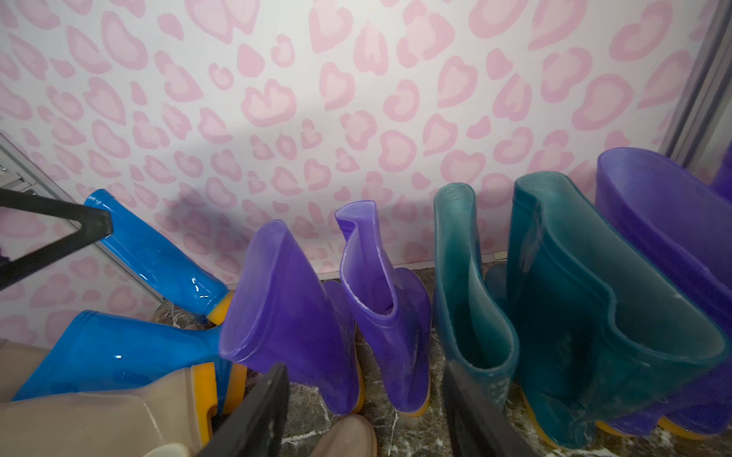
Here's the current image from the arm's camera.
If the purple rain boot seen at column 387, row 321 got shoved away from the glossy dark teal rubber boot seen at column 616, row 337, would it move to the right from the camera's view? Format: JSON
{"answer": "no"}
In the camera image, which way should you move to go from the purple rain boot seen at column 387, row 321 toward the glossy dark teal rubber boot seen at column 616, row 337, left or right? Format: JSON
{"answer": "right"}
